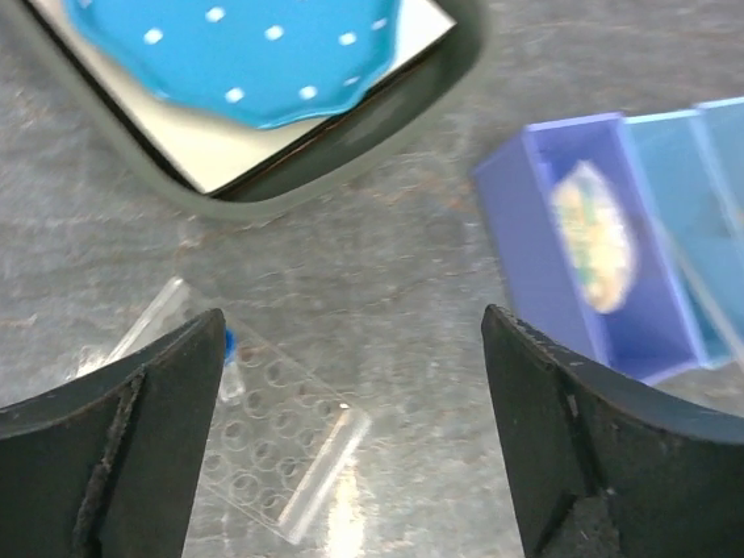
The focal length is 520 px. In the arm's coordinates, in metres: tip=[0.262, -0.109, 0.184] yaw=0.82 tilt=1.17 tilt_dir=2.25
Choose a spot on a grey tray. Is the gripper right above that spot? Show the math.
Grey tray: pixel (400, 100)
Spot straight below the gripper: (266, 363)
Gap right in the picture ≈ 0.085 m
Gap up in the picture ≈ 0.183 m
Picture right, in the arm's axes = (cos(yaw), sin(yaw)) = (cos(0.82), sin(0.82)) = (0.682, 0.731)
Picture up, in the arm's axes = (-sin(yaw), cos(yaw)) = (-0.731, 0.682)
Move = gap right × picture right + gap up × picture up = 0.085 × (0.682, 0.731) + 0.183 × (-0.731, 0.682) = (-0.076, 0.187) m
New position = tip + move = (0.262, -0.109) + (-0.076, 0.187) = (0.186, 0.078) m
Length of the move = √((-0.076)² + 0.187²) = 0.202 m
Lined up (within 0.02 m)? 0.202 ≥ 0.02, so no
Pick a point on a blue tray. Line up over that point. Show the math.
Blue tray: pixel (260, 32)
Spot straight below the gripper: (266, 363)
Gap right in the picture ≈ -0.019 m
Gap up in the picture ≈ 0.182 m
Picture right, in the arm's axes = (cos(yaw), sin(yaw)) = (cos(0.82), sin(0.82)) = (0.682, 0.731)
Picture up, in the arm's axes = (-sin(yaw), cos(yaw)) = (-0.731, 0.682)
Move = gap right × picture right + gap up × picture up = -0.019 × (0.682, 0.731) + 0.182 × (-0.731, 0.682) = (-0.146, 0.110) m
New position = tip + move = (0.262, -0.109) + (-0.146, 0.110) = (0.116, 0.001) m
Length of the move = √((-0.146)² + 0.110²) = 0.183 m
Lined up before moving (within 0.02 m)? 0.183 ≥ 0.02, so no
